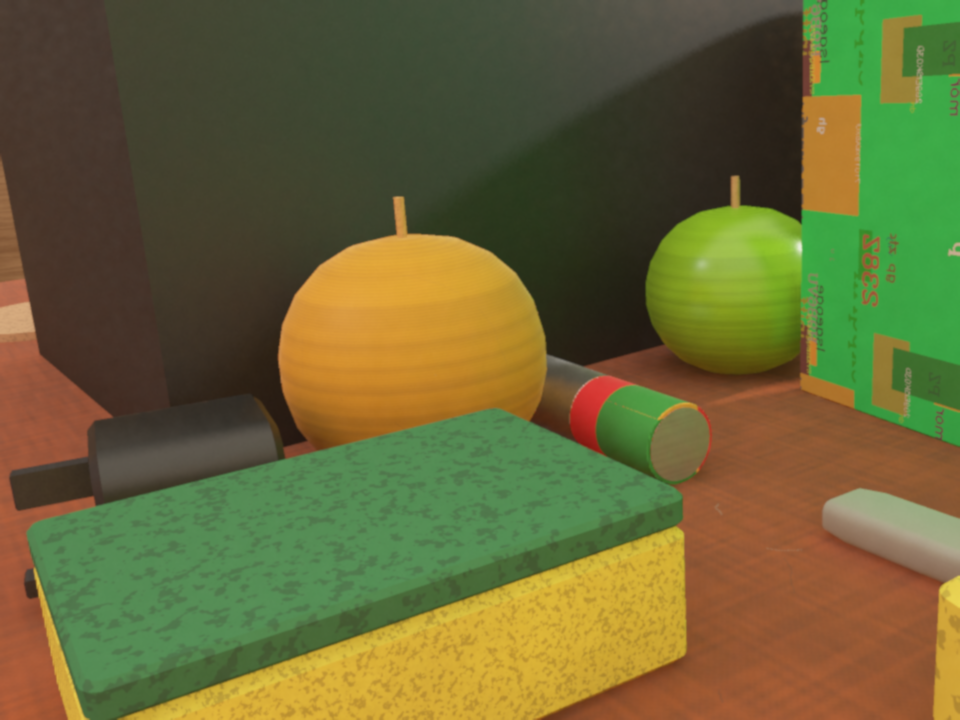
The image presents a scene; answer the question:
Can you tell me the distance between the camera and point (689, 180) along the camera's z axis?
0.376m

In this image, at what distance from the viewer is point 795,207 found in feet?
1.351

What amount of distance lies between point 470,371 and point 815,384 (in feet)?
0.426

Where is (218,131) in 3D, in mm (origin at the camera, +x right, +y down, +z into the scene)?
(-71, -62, 275)

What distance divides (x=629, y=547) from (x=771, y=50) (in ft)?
0.927

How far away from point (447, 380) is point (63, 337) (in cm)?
22.3

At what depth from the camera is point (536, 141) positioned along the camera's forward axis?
33.4 centimetres

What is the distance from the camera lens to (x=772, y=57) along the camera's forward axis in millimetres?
389

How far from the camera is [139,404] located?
31.1 centimetres

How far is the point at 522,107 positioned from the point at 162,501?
0.196 meters

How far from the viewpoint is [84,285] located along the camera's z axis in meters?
0.341

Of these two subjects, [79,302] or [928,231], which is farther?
[79,302]

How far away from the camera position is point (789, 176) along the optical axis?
16.01 inches

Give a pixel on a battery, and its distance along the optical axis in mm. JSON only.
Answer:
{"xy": [624, 421], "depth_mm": 254}

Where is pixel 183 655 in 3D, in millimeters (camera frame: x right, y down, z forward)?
(-38, 38, 130)

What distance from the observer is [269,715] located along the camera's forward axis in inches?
5.40

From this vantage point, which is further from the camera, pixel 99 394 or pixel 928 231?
pixel 99 394

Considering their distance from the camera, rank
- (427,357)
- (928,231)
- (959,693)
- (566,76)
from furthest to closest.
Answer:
(566,76) > (928,231) > (427,357) > (959,693)
